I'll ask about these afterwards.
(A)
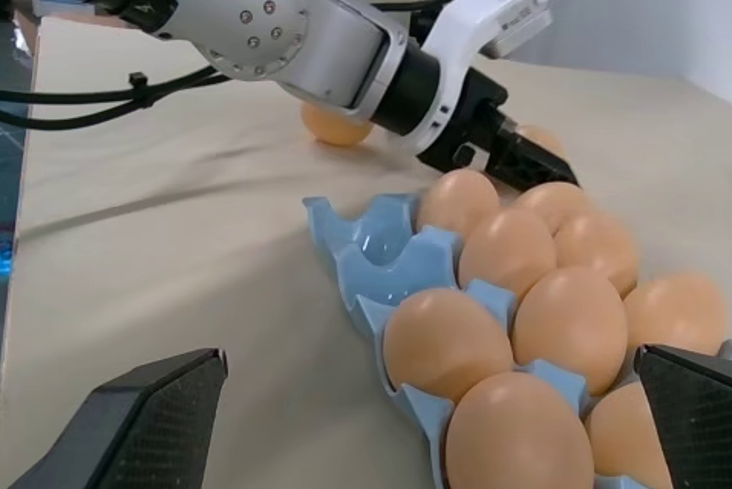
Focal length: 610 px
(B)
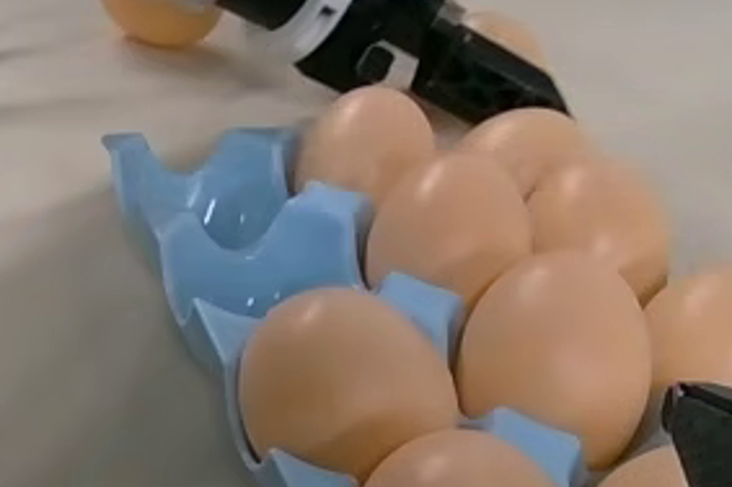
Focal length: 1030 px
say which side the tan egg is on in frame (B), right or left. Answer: right
